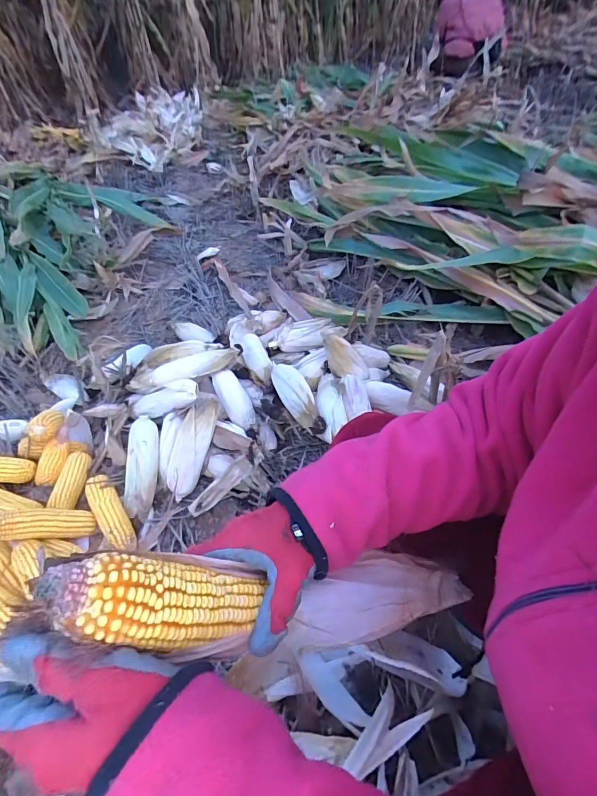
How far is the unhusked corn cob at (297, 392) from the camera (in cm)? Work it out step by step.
Edges: (273, 362), (313, 428)
Physical size ≈ 17.8 cm
Apparent size = √((313 − 273)² + (428 − 362)²) = 77 px
Focal length ≈ 400 px
Depth = focal length × physical size / apparent size = 400 × 17.8 / 77 = 92.5 cm
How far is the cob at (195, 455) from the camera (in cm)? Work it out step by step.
Edges: (206, 396), (177, 501)
Physical size ≈ 24.5 cm
Apparent size = √((206 − 177)² + (501 − 396)²) = 109 px
Depth = focal length × physical size / apparent size = 400 × 24.5 / 109 = 89.9 cm
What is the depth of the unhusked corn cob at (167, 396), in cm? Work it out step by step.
Edges: (131, 412), (197, 389)
Physical size ≈ 17.1 cm
Apparent size = √((197 − 131)² + (412 − 389)²) = 70 px
Depth = focal length × physical size / apparent size = 400 × 17.1 / 70 = 97.7 cm
